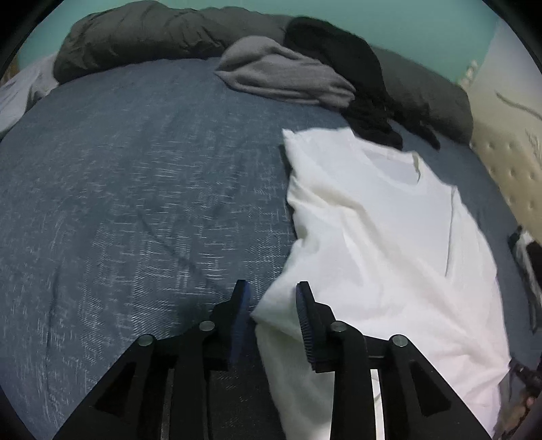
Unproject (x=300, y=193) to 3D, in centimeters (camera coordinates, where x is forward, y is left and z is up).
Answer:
(17.9, -2.6, 3.3)

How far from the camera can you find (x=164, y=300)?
114mm

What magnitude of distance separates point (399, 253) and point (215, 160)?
200mm

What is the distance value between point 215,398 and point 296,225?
0.455ft

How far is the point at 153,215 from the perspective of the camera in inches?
5.72

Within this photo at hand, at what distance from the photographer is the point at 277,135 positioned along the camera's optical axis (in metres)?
0.247

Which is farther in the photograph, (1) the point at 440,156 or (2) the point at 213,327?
(1) the point at 440,156

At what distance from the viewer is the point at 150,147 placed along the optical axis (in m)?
0.189

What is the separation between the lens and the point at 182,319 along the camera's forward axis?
0.112 metres

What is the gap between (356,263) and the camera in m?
0.152

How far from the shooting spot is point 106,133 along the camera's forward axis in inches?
7.43

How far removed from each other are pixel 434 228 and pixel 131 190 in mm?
353

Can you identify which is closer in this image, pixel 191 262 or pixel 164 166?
pixel 191 262

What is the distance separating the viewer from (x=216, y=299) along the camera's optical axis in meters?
0.125

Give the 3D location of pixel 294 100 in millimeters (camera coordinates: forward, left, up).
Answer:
(336, -46, 246)

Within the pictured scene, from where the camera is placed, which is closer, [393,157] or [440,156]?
[393,157]

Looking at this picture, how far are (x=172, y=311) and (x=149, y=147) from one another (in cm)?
17.7

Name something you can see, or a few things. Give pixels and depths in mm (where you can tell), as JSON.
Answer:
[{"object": "black garment", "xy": [338, 61], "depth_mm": 389}, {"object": "white shirt", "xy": [372, 230], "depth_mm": 176}, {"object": "padded beige headboard", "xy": [508, 169]}, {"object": "blue-grey bed", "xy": [135, 186], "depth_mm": 156}, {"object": "grey garment", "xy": [284, 78], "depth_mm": 307}, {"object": "dark rolled duvet", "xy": [152, 30]}]
